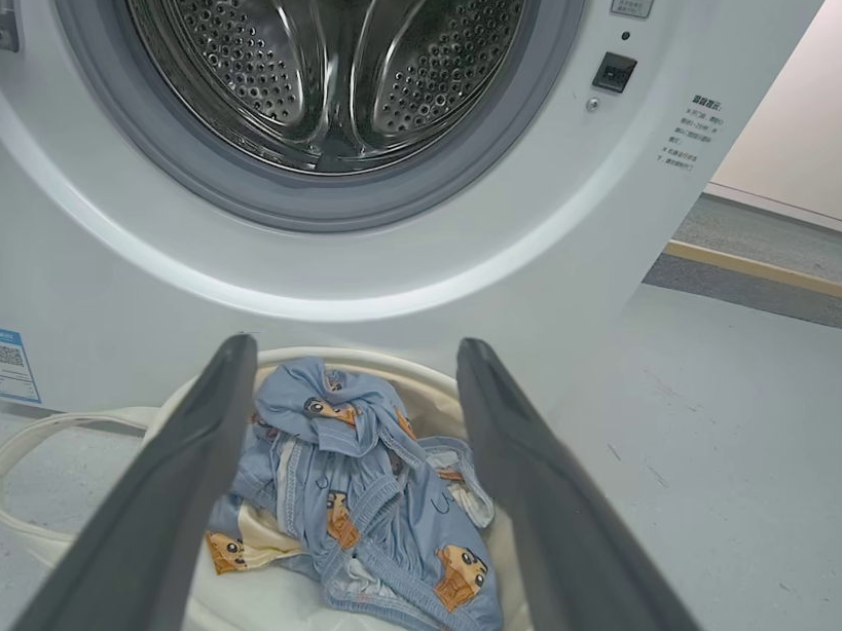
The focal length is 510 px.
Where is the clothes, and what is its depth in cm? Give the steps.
Location: (355, 484)
Edges: (342, 608), (410, 427)
Size in the image = sqrt((410 - 342)^2 + (608 - 427)^2) = 193 px
True size ≈ 13.8 cm
Depth = focal length * true size / size in the image = 510 * 13.8 / 193 = 36.5 cm
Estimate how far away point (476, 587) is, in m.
0.359
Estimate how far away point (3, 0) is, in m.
0.308
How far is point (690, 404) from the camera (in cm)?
86.2
